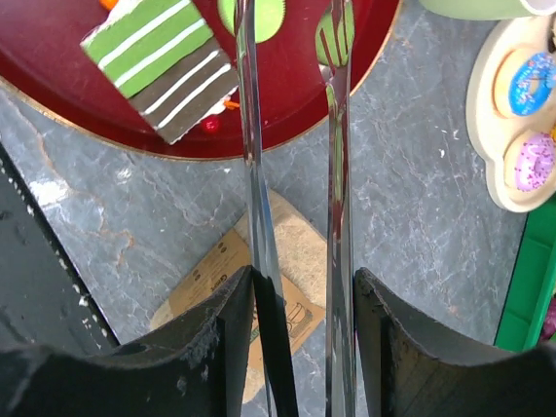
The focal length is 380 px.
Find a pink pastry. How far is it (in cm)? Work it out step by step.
Location: (531, 154)
Edges: (530, 131), (530, 191)
Size in the image = 191 - 131 = 60 px
Physical size ≈ 6.9 cm
Distance = focal length * physical size / size in the image = 380 * 6.9 / 60 = 43.7 cm
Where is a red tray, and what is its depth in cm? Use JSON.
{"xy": [42, 27], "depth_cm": 20.9}
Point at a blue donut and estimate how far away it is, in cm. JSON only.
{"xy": [539, 71], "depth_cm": 37.9}
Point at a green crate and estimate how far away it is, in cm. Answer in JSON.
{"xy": [550, 223], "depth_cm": 49.4}
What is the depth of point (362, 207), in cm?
37.6
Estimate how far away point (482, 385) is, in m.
0.05
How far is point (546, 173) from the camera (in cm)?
45.1
